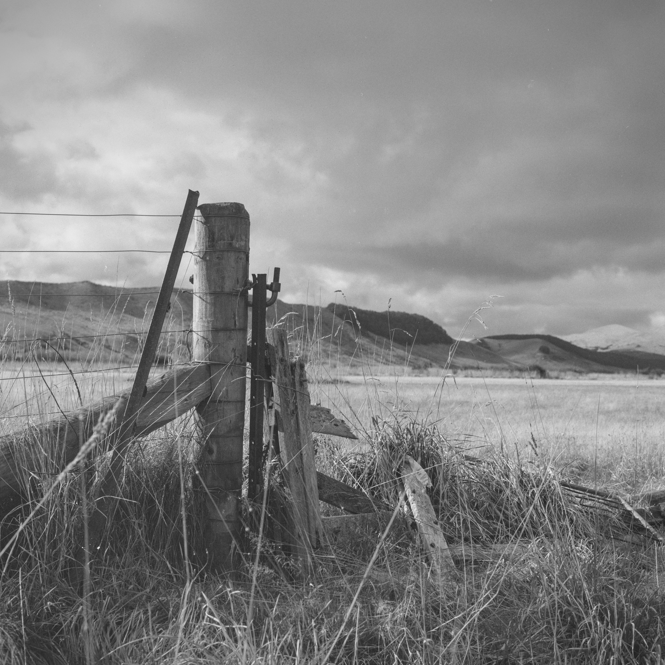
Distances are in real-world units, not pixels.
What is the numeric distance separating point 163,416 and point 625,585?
2.35 meters

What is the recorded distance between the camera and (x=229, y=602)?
251cm

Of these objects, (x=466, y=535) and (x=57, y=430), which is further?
(x=466, y=535)

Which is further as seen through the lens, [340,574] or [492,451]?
[492,451]

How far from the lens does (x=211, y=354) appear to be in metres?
3.24

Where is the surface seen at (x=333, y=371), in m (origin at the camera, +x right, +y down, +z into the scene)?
(0.02, 0.54, 7.88)

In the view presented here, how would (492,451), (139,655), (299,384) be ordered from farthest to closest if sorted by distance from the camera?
(492,451) > (299,384) > (139,655)

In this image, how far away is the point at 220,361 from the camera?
323 cm

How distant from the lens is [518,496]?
3.73 meters

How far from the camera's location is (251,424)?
11.1 feet

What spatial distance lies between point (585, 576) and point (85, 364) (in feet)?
10.6

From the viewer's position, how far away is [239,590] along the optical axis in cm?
238

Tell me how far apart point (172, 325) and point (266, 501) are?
1.38 metres

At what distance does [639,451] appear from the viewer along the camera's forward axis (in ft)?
21.3

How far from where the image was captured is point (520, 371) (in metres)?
53.0

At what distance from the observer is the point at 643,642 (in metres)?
2.33

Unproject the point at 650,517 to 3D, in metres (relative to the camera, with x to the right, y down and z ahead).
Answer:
(2.18, 1.26, 3.95)

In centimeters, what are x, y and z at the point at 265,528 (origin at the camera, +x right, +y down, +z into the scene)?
(-38, 110, 323)

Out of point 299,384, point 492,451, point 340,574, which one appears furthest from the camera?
point 492,451

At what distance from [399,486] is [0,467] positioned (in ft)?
7.49

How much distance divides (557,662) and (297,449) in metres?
1.57

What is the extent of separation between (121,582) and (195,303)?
1.53m

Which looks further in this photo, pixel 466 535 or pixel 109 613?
pixel 466 535
